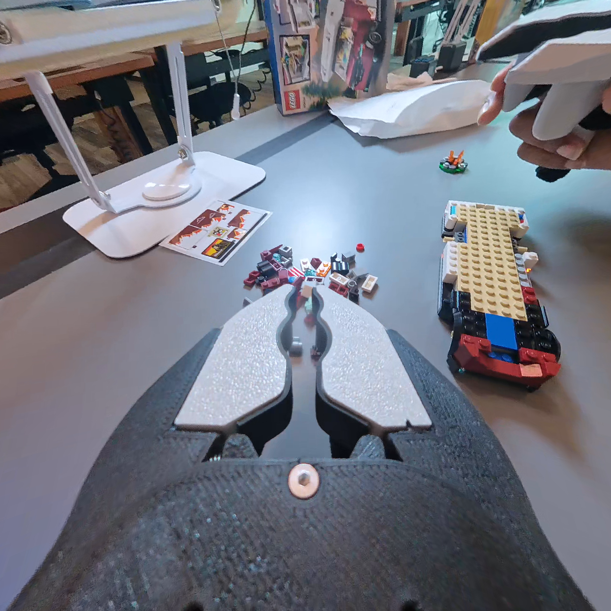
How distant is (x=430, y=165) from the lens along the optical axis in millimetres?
344

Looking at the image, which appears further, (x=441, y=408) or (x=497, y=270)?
(x=497, y=270)

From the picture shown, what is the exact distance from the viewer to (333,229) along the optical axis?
0.890ft

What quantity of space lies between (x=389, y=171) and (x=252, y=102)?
3162mm

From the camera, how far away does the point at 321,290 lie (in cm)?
12.0

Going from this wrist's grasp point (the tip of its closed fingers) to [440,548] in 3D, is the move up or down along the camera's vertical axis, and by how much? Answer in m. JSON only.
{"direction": "down", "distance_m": 0.049}

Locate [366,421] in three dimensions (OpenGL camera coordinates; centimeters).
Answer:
(1.5, -2.9, -6.5)

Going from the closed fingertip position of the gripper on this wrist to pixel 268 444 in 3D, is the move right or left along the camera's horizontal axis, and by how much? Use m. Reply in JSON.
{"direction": "left", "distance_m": 0.021}

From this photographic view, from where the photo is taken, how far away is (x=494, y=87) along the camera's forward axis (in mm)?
204

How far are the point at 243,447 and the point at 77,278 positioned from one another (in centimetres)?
28.9

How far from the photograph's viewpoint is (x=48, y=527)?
0.13m

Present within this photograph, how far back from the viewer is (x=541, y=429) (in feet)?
0.47

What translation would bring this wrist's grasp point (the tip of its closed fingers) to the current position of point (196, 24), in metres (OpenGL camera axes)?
(-0.103, 0.256, -0.098)

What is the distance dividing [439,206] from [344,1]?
0.42 meters

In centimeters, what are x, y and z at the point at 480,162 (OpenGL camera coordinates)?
(23.2, 19.0, -34.0)

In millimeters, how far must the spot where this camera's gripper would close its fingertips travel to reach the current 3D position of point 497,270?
152

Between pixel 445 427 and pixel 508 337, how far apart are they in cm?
13.0

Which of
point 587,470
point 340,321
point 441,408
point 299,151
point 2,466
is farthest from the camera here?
point 299,151

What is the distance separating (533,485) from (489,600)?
134mm

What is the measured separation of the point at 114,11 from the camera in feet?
0.61

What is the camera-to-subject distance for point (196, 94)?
5.965 feet

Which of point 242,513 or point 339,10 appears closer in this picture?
point 242,513

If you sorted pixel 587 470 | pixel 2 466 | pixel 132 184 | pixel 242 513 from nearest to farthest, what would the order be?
pixel 242 513, pixel 587 470, pixel 2 466, pixel 132 184

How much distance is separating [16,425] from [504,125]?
0.67m

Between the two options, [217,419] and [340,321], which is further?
[340,321]

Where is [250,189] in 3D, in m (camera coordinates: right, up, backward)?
(-0.072, 0.154, -0.339)

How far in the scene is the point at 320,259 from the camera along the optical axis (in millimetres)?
244
